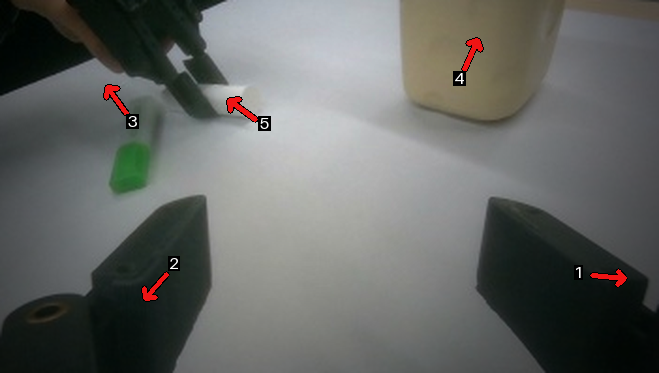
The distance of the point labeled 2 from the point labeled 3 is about 16.4 in.
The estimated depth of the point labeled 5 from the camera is 12.6 in.
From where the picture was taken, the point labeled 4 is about 9.5 in away.
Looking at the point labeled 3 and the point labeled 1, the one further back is the point labeled 3.
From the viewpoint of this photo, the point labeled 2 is 2.5 in away.
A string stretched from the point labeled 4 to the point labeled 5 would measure 7.2 in.
